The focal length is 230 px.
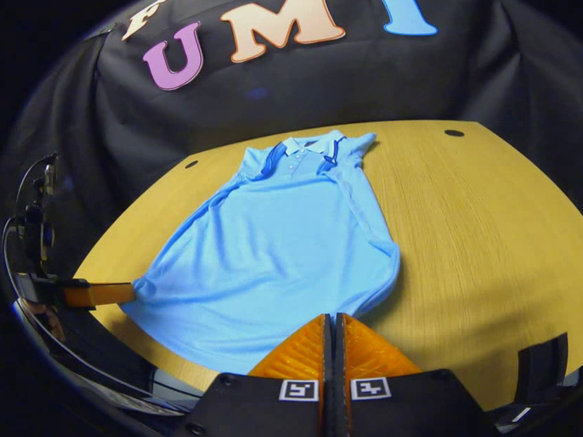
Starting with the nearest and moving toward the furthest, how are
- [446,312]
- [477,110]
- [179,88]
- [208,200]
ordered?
1. [446,312]
2. [208,200]
3. [477,110]
4. [179,88]

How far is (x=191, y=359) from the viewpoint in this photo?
0.183 m

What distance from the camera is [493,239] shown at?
19.1 centimetres

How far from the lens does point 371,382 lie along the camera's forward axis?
58mm

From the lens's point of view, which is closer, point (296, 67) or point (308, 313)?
point (308, 313)

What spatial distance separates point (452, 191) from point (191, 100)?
0.844 meters

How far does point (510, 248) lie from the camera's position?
170mm

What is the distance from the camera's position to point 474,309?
14.4 centimetres

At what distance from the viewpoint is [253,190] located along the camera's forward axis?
1.419 feet

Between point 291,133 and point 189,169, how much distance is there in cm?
37.2

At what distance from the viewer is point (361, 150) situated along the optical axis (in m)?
0.438

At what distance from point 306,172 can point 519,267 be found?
1.310 feet

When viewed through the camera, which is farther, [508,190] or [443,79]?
[443,79]

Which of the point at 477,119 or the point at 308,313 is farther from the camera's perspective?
the point at 477,119

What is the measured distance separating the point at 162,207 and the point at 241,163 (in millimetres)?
252

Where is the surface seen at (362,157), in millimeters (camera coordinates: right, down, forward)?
(144, -145, 438)

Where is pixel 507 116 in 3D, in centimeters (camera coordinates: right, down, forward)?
(74.7, -44.2, 43.9)

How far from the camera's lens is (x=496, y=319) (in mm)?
123

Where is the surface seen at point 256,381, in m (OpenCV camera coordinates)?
(-0.017, 0.070, 0.064)

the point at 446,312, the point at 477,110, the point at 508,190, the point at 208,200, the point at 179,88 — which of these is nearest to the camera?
the point at 446,312

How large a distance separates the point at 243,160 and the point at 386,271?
49.7 centimetres

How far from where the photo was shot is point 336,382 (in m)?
0.068

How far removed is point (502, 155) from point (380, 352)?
1.754 feet
